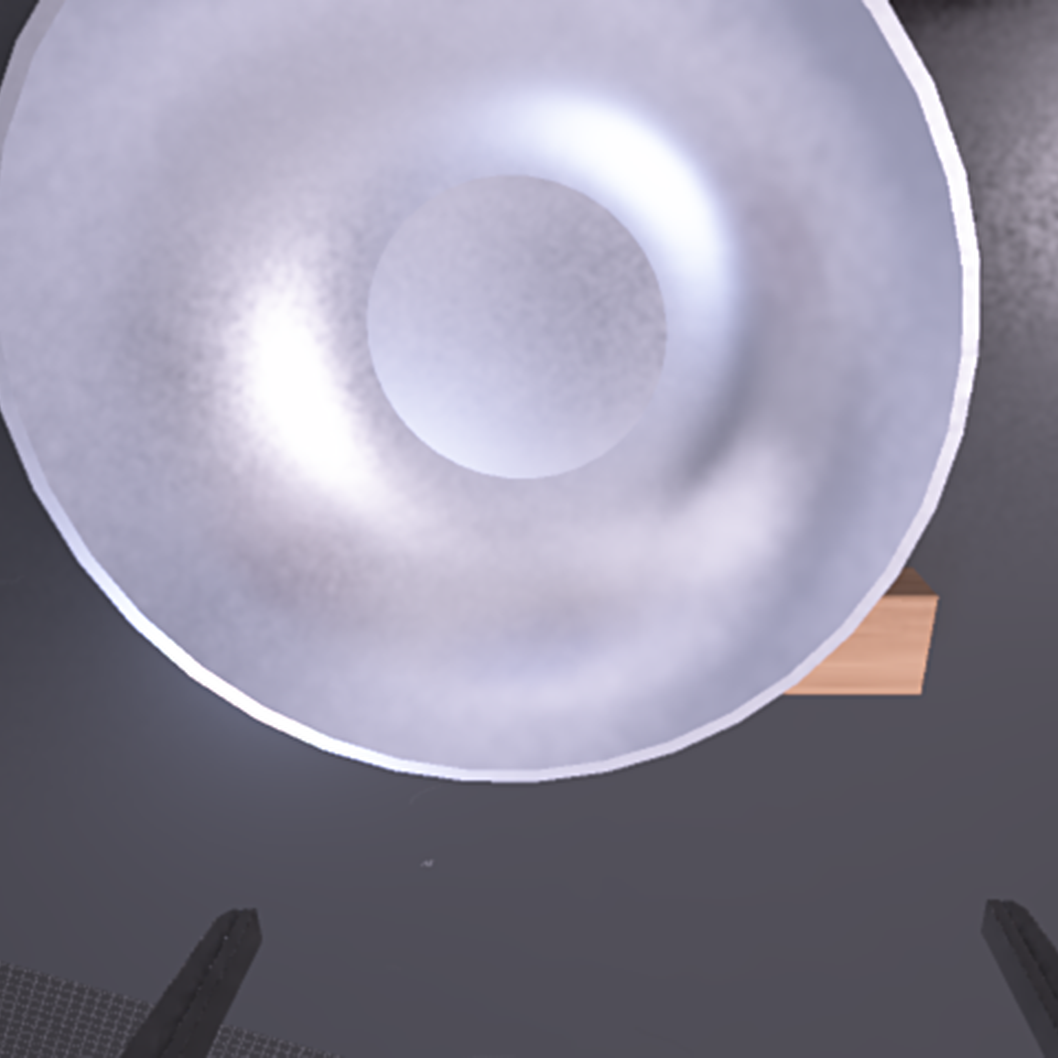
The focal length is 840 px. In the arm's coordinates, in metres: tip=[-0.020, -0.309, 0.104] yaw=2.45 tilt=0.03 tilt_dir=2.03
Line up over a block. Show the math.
Block: at (880, 646)
Spot straight below the gripper: (607, 535)
Gap right in the image ≈ 0.075 m
Gap up in the image ≈ -0.030 m
Image right, in the arm's axes = (cos(yaw), sin(yaw)) = (cos(2.45), sin(2.45)) = (-0.770, 0.638)
Image up, in the arm's axes = (-sin(yaw), cos(yaw)) = (-0.638, -0.770)
Move = gap right * image right + gap up * image up = 0.075 * (-0.770, 0.638) + (-0.030) * (-0.638, -0.770) = (-0.039, 0.071) m
Target = tip + move = (-0.020, -0.309) + (-0.039, 0.071) = (-0.059, -0.238) m
Length of the move = sqrt((-0.039)^2 + 0.071^2) = 0.081 m
Already lined up (within 0.02 m)? 0.081 >= 0.02, so no
